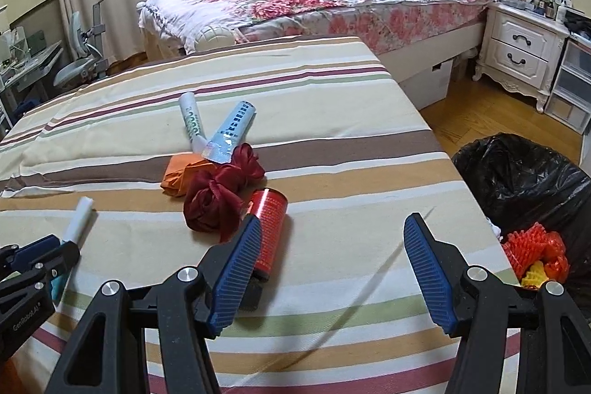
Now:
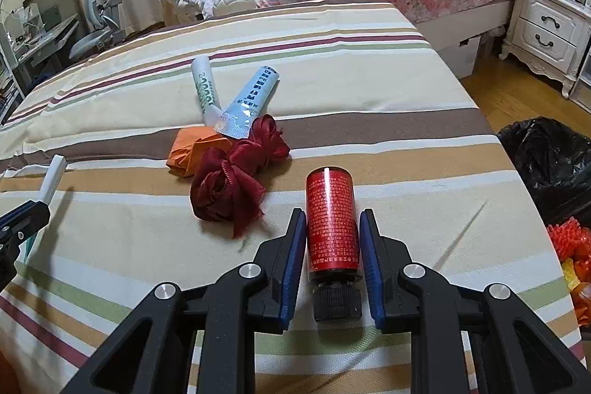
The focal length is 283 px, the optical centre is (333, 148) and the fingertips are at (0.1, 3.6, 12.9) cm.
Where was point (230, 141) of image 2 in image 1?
[215, 165]
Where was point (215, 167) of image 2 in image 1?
[203, 186]
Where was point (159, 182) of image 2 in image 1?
[154, 202]
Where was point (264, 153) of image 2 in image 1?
[243, 174]
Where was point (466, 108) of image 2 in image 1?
[418, 130]
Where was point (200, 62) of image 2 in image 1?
[186, 98]
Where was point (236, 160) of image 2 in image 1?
[221, 180]
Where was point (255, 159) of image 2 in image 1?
[236, 179]
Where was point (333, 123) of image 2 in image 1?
[301, 149]
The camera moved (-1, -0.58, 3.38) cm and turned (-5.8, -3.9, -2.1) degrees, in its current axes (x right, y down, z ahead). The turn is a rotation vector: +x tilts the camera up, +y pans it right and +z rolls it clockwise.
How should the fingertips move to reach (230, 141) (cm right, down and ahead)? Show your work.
In image 1: (215, 165)
Lens distortion: small
With the camera's turn undone = (215, 165) rotated by (5.8, 3.9, 2.1) degrees = (237, 132)
Disparity in y = 132 − 141 = -9 px, too small to triangulate
Depth ≈ 16.6 cm
Right of the camera ≈ -6.4 cm
Down from the camera ≈ -0.4 cm
Offset = (right, down, depth) − fingertips = (-6.4, -0.4, 16.6) − (0.1, 3.6, 12.9) = (-6.5, -4.0, 3.7) cm
Would the fingertips close on that exact spot? no
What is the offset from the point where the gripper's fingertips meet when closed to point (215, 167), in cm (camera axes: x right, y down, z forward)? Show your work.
In image 1: (203, 186)
Lens distortion: too large to triangulate
Depth ≈ 13.5 cm
Right of the camera ≈ -6.1 cm
Down from the camera ≈ 1.0 cm
Offset = (right, down, depth) − fingertips = (-6.1, 1.0, 13.5) − (0.1, 3.6, 12.9) = (-6.2, -2.6, 0.6) cm
Would the fingertips close on that exact spot? no
